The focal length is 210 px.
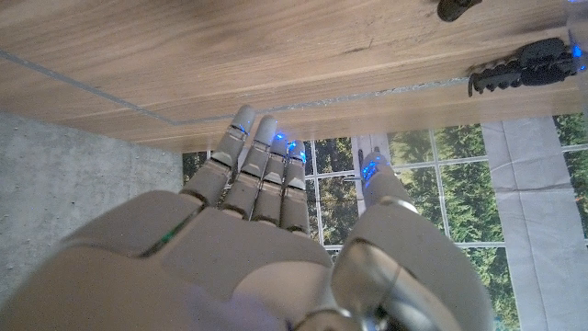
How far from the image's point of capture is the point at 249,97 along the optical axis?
345 mm

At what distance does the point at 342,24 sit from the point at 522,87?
0.366m

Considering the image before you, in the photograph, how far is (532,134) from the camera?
499mm

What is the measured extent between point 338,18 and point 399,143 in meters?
0.451

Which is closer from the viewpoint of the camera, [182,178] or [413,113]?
[413,113]

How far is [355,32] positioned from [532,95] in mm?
400

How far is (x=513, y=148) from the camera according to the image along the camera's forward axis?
19.91 inches

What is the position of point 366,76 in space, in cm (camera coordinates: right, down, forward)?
(9.9, -12.8, 29.6)

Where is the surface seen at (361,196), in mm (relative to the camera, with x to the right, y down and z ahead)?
(182, 62, 587)

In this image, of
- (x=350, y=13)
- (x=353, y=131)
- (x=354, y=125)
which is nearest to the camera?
(x=350, y=13)

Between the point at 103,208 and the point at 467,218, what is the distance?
91.8 centimetres

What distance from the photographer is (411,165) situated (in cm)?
56.1

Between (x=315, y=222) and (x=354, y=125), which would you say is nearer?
(x=354, y=125)

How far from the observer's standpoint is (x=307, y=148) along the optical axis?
64.0 cm

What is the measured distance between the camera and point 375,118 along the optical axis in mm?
463

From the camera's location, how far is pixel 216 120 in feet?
1.457

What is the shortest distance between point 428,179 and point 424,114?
7.12 inches

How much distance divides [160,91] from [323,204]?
46.2cm

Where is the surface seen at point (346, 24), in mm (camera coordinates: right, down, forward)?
(49, -136, 203)

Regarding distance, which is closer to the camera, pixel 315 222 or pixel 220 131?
pixel 220 131

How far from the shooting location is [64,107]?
13.97 inches

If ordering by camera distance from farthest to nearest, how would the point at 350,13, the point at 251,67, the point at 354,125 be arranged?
the point at 354,125, the point at 251,67, the point at 350,13

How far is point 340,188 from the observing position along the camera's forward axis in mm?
604
